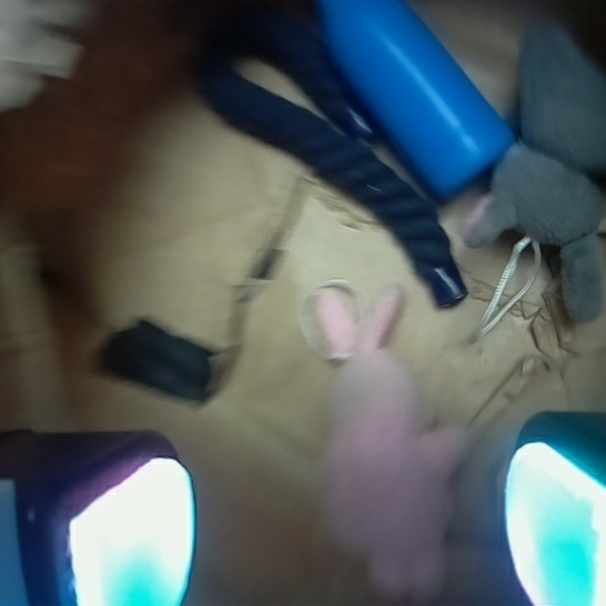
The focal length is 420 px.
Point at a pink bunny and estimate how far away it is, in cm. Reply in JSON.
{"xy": [380, 461], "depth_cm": 12.8}
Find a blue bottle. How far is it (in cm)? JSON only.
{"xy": [417, 89], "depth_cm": 14.0}
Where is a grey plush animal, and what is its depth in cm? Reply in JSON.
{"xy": [562, 171], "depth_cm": 12.9}
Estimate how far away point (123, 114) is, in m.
0.171
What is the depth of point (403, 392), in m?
0.136
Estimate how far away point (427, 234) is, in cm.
15.6
